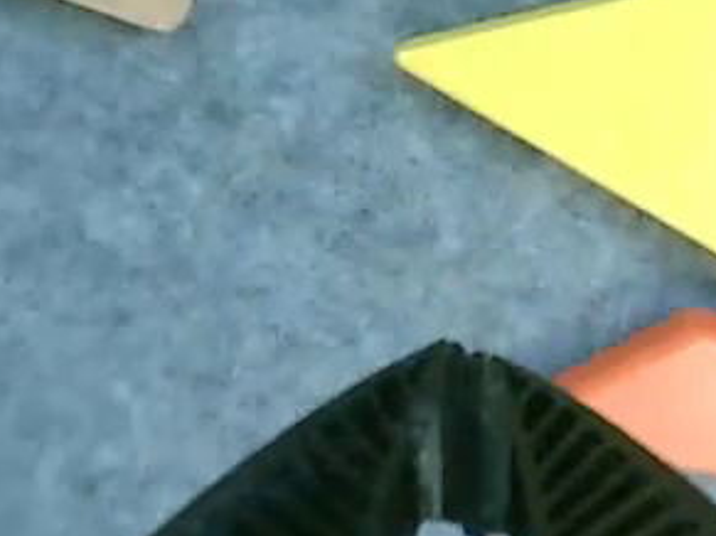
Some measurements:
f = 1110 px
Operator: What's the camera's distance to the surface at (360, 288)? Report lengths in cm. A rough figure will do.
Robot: That's 18 cm.
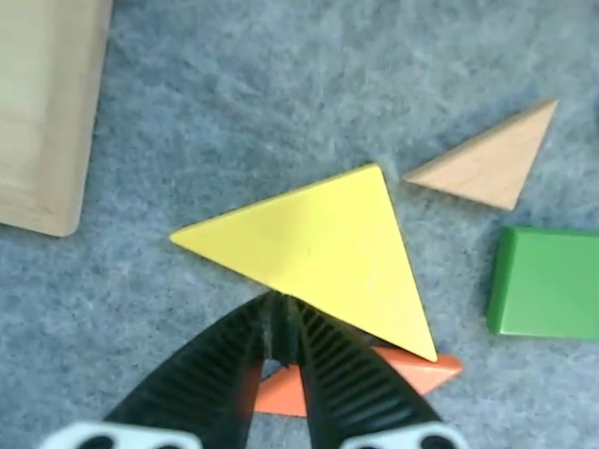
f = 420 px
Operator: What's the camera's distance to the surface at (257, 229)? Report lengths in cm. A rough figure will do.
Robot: That's 13 cm.
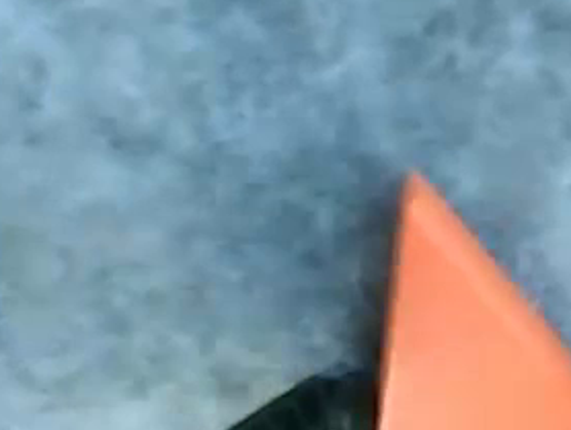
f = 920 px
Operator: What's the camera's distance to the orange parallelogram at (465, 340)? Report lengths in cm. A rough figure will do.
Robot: That's 12 cm.
